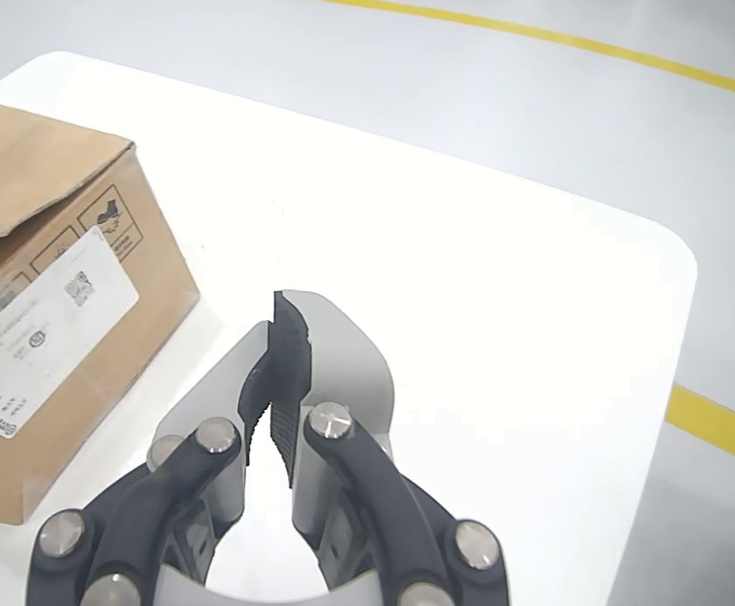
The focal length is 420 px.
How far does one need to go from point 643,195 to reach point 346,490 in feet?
5.223

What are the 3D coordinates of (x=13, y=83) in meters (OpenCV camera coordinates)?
(-0.587, -0.375, 0.600)

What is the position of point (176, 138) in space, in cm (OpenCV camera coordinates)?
(-24.8, -21.3, 51.4)

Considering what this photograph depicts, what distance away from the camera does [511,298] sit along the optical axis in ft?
1.285

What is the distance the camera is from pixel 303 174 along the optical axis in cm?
47.6

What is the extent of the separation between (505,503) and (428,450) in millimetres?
60

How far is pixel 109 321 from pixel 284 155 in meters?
0.304

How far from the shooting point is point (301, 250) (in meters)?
0.413

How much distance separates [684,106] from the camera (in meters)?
1.684

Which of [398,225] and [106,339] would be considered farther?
[398,225]

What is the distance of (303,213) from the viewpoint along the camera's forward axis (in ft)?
1.447

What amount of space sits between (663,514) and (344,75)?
5.635 ft

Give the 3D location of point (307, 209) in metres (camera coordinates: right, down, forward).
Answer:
(-0.067, -0.097, 0.446)

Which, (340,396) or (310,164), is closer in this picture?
(340,396)

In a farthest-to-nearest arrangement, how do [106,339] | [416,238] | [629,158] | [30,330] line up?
[629,158]
[416,238]
[106,339]
[30,330]

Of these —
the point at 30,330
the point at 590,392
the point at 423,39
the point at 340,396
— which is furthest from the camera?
the point at 423,39

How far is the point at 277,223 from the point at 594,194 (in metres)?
1.242

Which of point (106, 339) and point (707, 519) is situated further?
point (707, 519)

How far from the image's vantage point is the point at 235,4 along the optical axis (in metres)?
2.134

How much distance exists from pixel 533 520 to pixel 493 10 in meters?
2.364

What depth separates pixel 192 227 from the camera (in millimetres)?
428

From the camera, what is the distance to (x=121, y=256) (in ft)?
0.858

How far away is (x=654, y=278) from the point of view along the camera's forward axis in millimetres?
413
